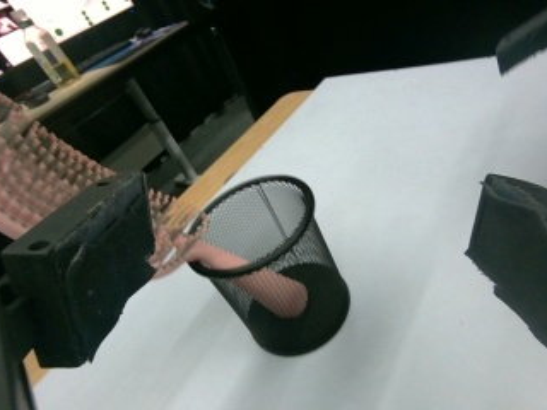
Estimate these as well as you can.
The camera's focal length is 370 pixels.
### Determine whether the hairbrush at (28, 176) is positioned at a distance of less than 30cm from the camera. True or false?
True.

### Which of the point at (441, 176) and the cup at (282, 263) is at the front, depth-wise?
The cup at (282, 263).

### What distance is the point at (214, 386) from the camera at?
26.7cm.

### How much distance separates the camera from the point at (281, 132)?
53.6cm.

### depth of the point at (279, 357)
26.3cm.

